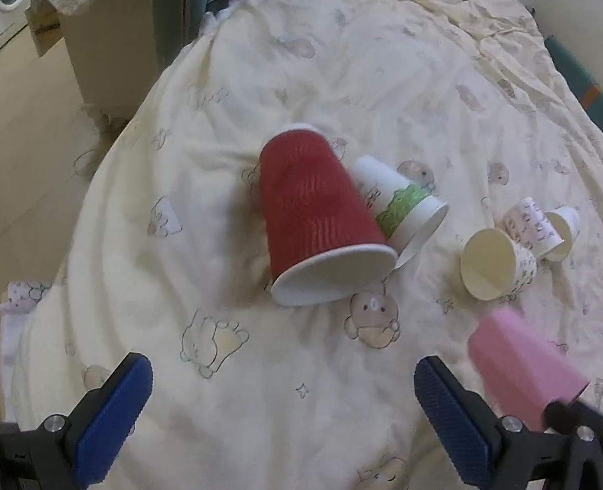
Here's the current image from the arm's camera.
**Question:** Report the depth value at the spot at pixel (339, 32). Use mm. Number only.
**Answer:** 410

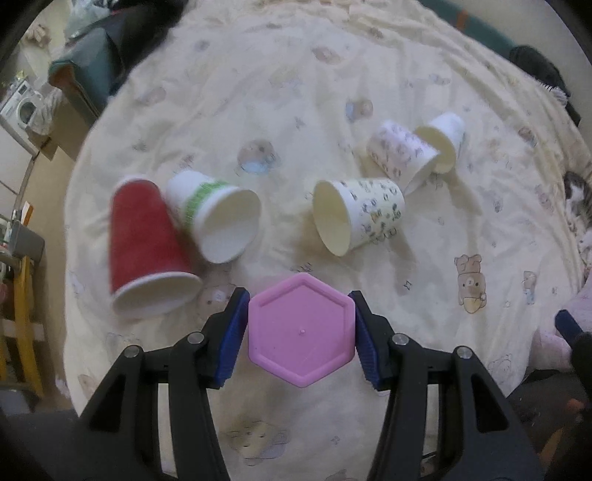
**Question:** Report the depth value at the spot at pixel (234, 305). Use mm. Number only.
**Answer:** 95

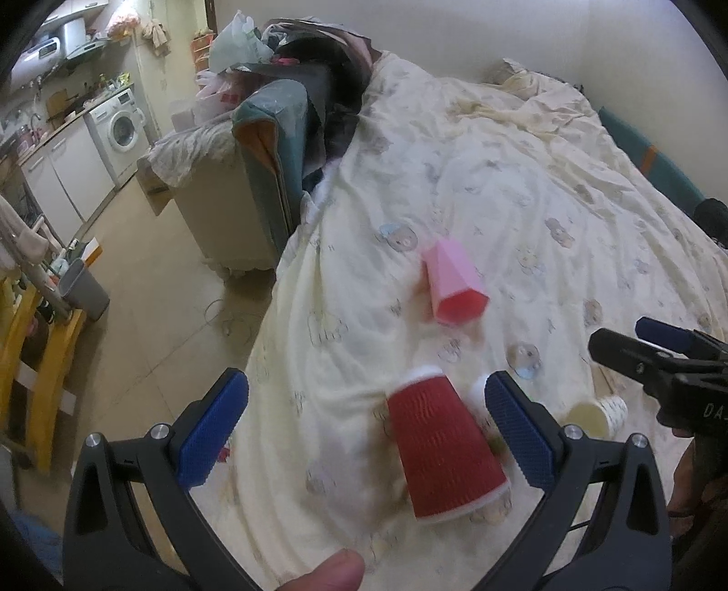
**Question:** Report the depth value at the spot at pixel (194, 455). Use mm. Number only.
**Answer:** 61

